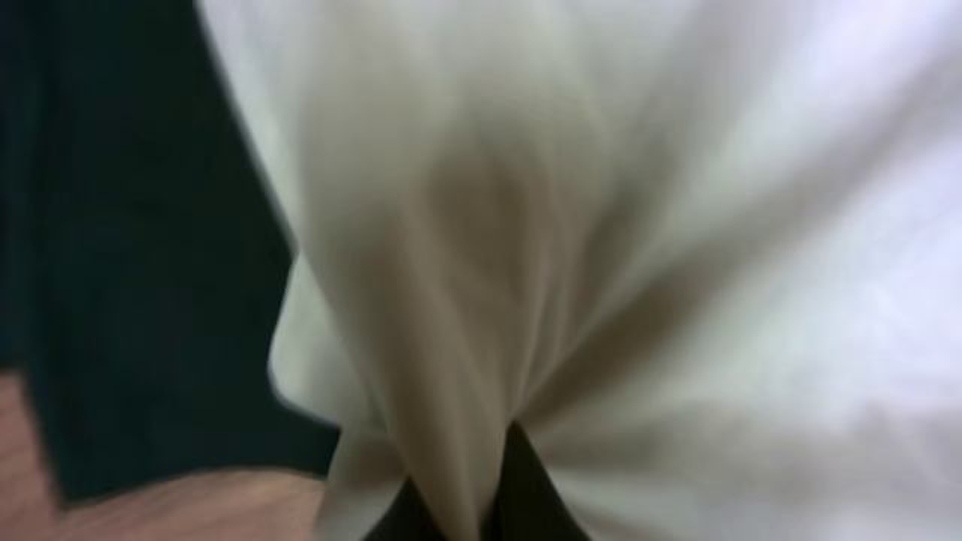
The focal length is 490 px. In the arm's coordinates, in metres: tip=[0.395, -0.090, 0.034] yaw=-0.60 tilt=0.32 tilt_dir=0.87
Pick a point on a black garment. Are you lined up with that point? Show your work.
Black garment: at (148, 260)
Spot straight below the gripper: (472, 378)
Offset right in the picture ≈ -0.082 m
Offset up in the picture ≈ 0.033 m
Picture right, in the arm's axes = (cos(yaw), sin(yaw)) = (cos(-0.60), sin(-0.60)) = (0.825, -0.565)
Picture up, in the arm's axes = (-sin(yaw), cos(yaw)) = (0.565, 0.825)
Move = offset right × picture right + offset up × picture up = -0.082 × (0.825, -0.565) + 0.033 × (0.565, 0.825) = (-0.049, 0.074) m
Target = tip + move = (0.395, -0.090) + (-0.049, 0.074) = (0.346, -0.016) m
Distance to move = √((-0.049)² + 0.074²) = 0.089 m
Lined up (within 0.02 m)? 0.089 ≥ 0.02, so no
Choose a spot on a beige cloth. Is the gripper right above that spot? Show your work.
Beige cloth: at (620, 193)
Spot straight below the gripper: (472, 378)
Offset right in the picture ≈ 0.039 m
Offset up in the picture ≈ 0.051 m
Picture right, in the arm's axes = (cos(yaw), sin(yaw)) = (cos(-0.60), sin(-0.60)) = (0.825, -0.565)
Picture up, in the arm's axes = (-sin(yaw), cos(yaw)) = (0.565, 0.825)
Move = offset right × picture right + offset up × picture up = 0.039 × (0.825, -0.565) + 0.051 × (0.565, 0.825) = (0.061, 0.020) m
Target = tip + move = (0.395, -0.090) + (0.061, 0.020) = (0.456, -0.070) m
Distance to move = √(0.061² + 0.020²) = 0.064 m
Lined up (within 0.02 m)? 0.064 ≥ 0.02, so no
